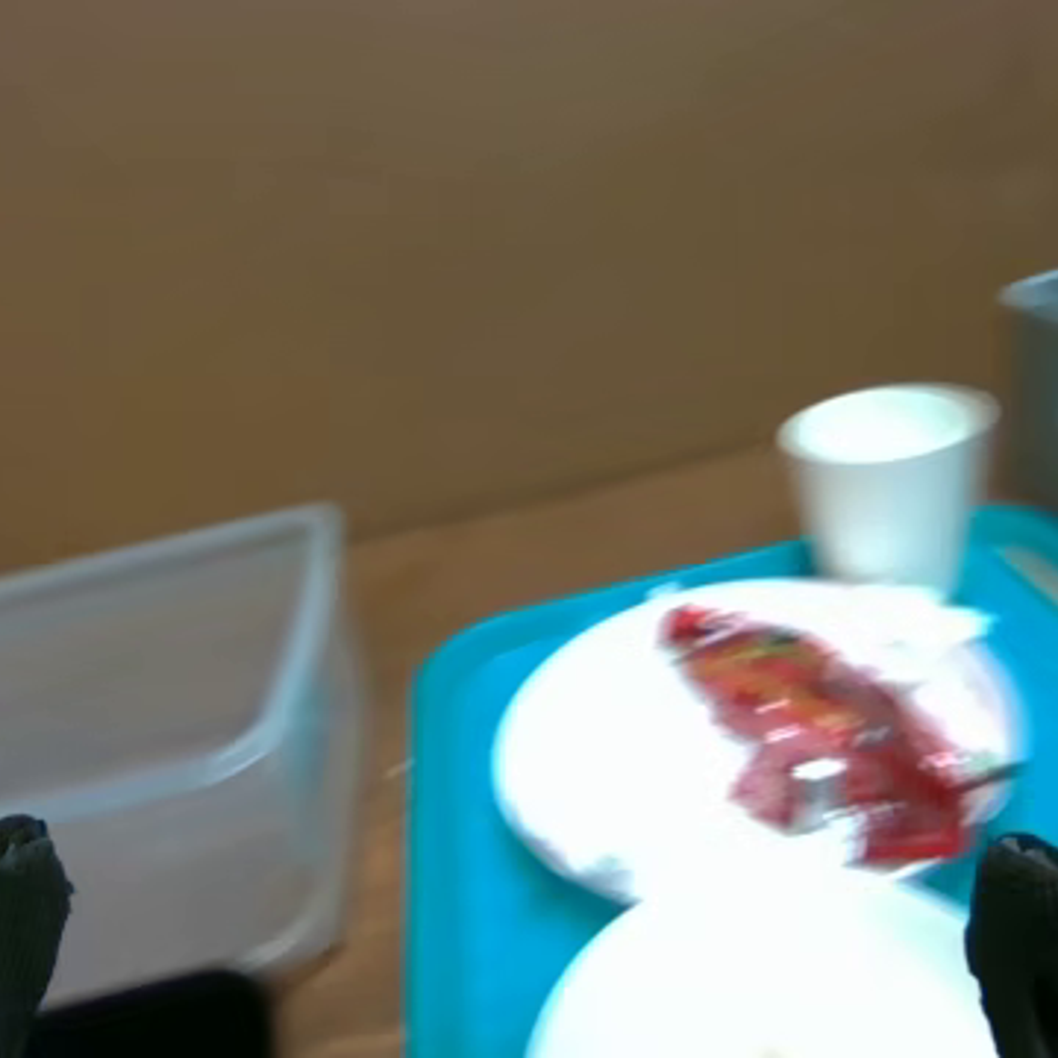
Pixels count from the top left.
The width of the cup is 77 mm.
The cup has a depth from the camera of 388 mm.
